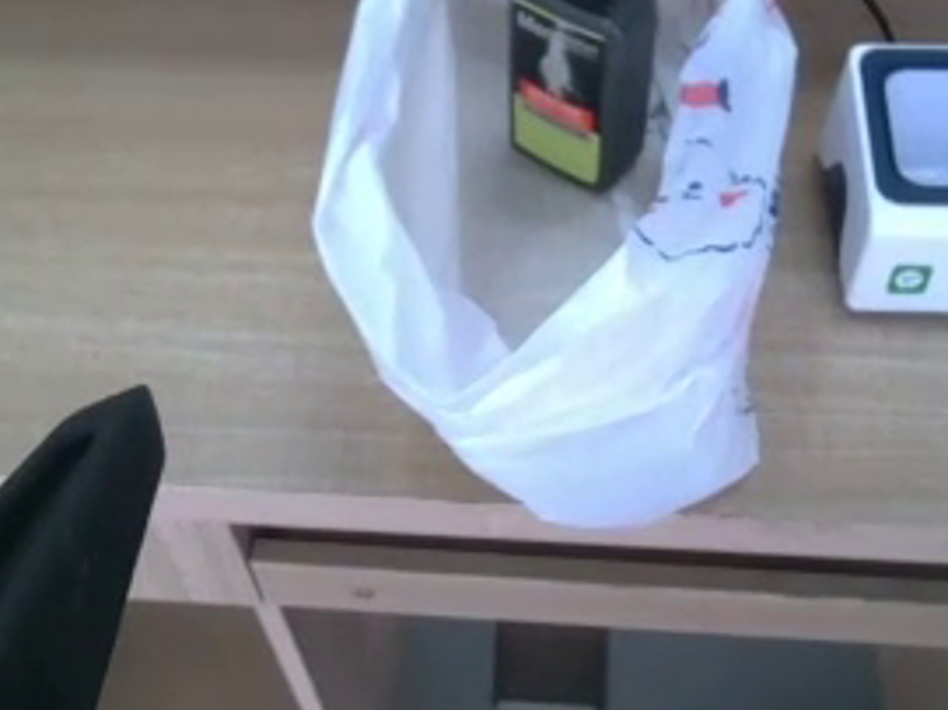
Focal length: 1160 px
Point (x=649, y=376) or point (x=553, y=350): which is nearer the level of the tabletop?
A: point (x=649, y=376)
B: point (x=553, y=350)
A
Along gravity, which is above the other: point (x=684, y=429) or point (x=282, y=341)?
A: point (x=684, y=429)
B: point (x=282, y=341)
A
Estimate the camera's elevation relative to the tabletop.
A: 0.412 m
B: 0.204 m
A
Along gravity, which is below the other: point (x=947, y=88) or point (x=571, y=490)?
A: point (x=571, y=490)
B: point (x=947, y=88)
A
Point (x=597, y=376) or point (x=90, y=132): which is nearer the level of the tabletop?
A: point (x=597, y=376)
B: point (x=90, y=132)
B
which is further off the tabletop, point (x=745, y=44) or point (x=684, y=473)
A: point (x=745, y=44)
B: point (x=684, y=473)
A
